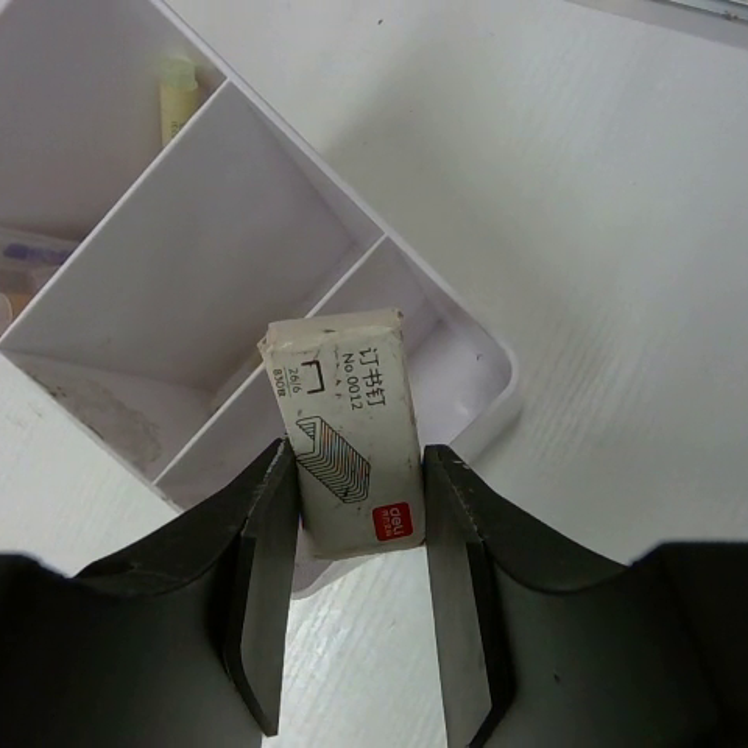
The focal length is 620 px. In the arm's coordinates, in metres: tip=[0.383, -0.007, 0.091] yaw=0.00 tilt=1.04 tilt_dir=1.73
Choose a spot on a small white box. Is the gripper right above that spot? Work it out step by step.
Small white box: pixel (337, 370)
Going straight down, the gripper lands at: (360, 457)
Error right in the picture ~ 0.003 m
Error up in the picture ~ 0.017 m
Picture right, in the arm's axes = (cos(yaw), sin(yaw)) = (cos(0.00), sin(0.00)) = (1.000, 0.000)
Picture up, in the arm's axes = (-sin(yaw), cos(yaw)) = (0.000, 1.000)
Move = error right * picture right + error up * picture up = 0.003 * (1.000, 0.000) + 0.017 * (0.000, 1.000) = (0.003, 0.017) m
Target = tip + move = (0.383, -0.007) + (0.003, 0.017) = (0.386, 0.010) m
Distance to move = sqrt(0.003**2 + 0.017**2) = 0.017 m
Lined up (within 0.02 m)? 0.017 < 0.02, so yes
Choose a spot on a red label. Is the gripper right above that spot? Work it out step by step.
Red label: pixel (391, 521)
Going straight down, the gripper lands at: (360, 457)
Error right in the picture ~ 0.010 m
Error up in the picture ~ -0.014 m
Picture right, in the arm's axes = (cos(yaw), sin(yaw)) = (cos(0.00), sin(0.00)) = (1.000, 0.000)
Picture up, in the arm's axes = (-sin(yaw), cos(yaw)) = (0.000, 1.000)
Move = error right * picture right + error up * picture up = 0.010 * (1.000, 0.000) + (-0.014) * (0.000, 1.000) = (0.010, -0.014) m
Target = tip + move = (0.383, -0.007) + (0.010, -0.014) = (0.393, -0.021) m
Distance to move = sqrt(0.010**2 + (-0.014)**2) = 0.017 m
Lined up (within 0.02 m)? 0.017 < 0.02, so yes
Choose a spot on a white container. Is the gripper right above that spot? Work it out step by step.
White container: pixel (236, 234)
Going straight down, the gripper lands at: (360, 457)
Error right in the picture ~ -0.046 m
Error up in the picture ~ 0.071 m
Picture right, in the arm's axes = (cos(yaw), sin(yaw)) = (cos(0.00), sin(0.00)) = (1.000, 0.000)
Picture up, in the arm's axes = (-sin(yaw), cos(yaw)) = (0.000, 1.000)
Move = error right * picture right + error up * picture up = -0.046 * (1.000, 0.000) + 0.071 * (0.000, 1.000) = (-0.046, 0.071) m
Target = tip + move = (0.383, -0.007) + (-0.046, 0.071) = (0.337, 0.064) m
Distance to move = sqrt((-0.046)**2 + 0.071**2) = 0.085 m
Lined up (within 0.02 m)? 0.085 >= 0.02, so no
